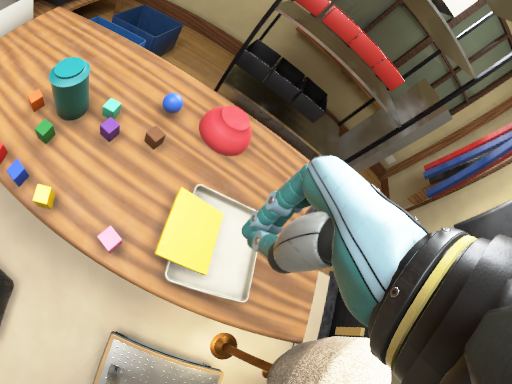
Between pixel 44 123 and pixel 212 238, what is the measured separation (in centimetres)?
50.5

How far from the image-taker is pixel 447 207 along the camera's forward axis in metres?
1.752

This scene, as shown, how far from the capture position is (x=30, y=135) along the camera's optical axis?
33.2cm

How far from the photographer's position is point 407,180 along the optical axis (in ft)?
8.035

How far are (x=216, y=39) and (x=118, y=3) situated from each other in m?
1.189

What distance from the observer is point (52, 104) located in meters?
0.385

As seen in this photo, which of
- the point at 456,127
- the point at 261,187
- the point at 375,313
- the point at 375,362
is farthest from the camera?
the point at 456,127

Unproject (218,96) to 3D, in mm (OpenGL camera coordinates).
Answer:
(-131, 332, -719)

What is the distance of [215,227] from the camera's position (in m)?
0.517

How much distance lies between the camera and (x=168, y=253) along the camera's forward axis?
0.411 m

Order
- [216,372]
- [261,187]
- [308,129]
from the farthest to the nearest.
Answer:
1. [308,129]
2. [216,372]
3. [261,187]

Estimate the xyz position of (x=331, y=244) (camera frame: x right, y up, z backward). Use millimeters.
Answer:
(33, -23, -91)

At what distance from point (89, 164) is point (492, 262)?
23.29 inches

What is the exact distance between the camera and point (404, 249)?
0.207 ft

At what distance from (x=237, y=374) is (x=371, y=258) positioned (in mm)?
1353

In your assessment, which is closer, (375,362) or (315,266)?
(315,266)

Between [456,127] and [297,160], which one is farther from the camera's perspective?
[456,127]

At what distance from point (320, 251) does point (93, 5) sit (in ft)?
9.848

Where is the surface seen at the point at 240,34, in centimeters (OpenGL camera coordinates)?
(-16.6, 168.8, -196.7)

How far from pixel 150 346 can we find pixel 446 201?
282.1cm

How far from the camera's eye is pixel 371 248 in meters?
0.070

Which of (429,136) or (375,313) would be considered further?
(429,136)

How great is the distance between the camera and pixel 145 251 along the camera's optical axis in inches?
16.64
